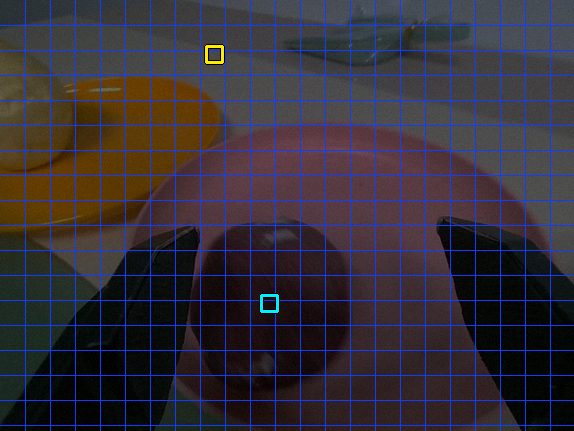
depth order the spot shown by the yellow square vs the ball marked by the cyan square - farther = spot shown by the yellow square
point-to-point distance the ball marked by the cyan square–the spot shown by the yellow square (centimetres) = 39.5
